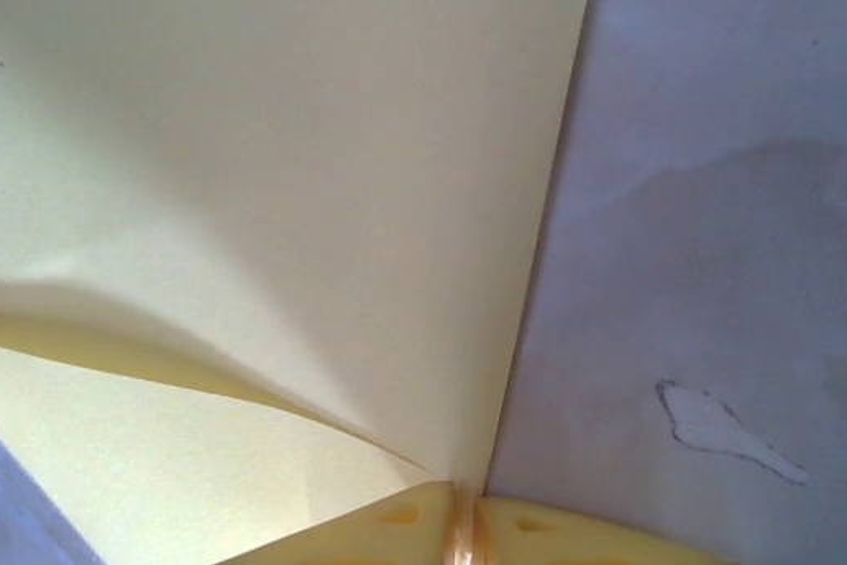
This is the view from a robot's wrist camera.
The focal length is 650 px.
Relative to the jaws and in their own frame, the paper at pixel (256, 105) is 3.1cm to the left, 5.4cm up and 2.2cm forward.
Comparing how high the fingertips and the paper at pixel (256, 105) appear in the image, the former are lower.
